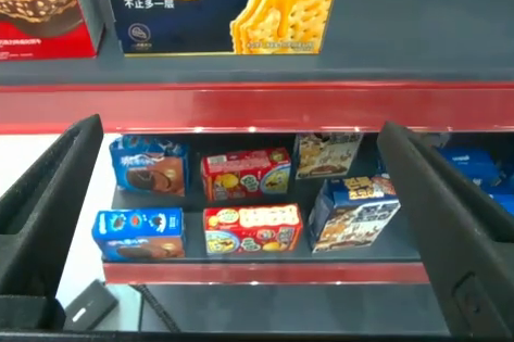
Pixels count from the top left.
[request] Along whichever side is longest, how long is the blue snack box seen at (138, 233)? In millimeters, please. Return JSON.
[reply] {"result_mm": 132}
[request] How far into the scene is the blue snack box seen at (138, 233), counting from the camera? In millimeters, please. Return JSON.
[reply] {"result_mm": 520}
[request] Compute the depth of the navy cracker box seen at (203, 1) in camera coordinates. In millimeters, please. Return JSON.
[reply] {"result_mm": 245}
